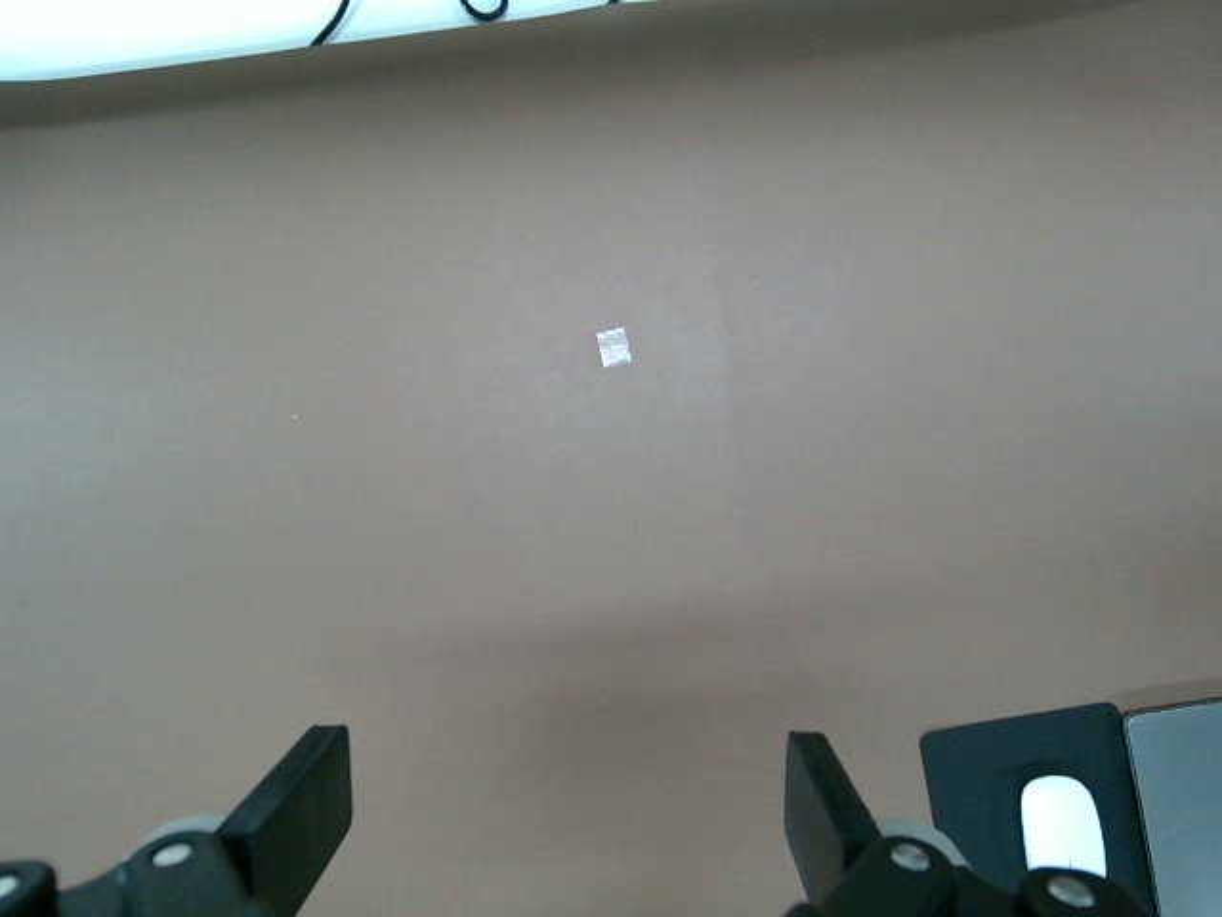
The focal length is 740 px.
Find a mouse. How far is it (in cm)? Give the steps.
Location: (1062, 831)
Edge pixels: (1022, 830), (1100, 823)
Size in the image = √((1100 − 1022)² + (830 − 823)²) = 78 px
True size ≈ 6.0 cm
Depth = focal length × true size / size in the image = 740 × 6.0 / 78 = 56.9 cm
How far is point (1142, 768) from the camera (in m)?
0.58
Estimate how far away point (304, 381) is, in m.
0.63
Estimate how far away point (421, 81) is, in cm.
61.8
